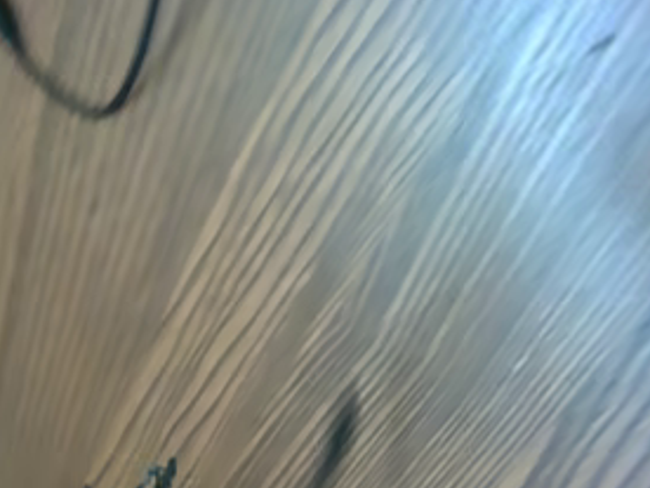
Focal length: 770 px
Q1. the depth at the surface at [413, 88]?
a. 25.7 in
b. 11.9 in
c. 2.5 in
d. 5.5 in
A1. b

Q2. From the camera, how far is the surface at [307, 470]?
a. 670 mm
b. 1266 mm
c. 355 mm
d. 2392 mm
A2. c

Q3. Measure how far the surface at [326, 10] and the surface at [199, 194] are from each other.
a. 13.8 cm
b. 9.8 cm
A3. b

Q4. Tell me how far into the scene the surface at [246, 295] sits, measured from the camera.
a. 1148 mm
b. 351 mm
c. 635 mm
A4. b

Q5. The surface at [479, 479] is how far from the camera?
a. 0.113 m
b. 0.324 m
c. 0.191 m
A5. b

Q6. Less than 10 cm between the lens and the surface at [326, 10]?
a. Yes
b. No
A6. b

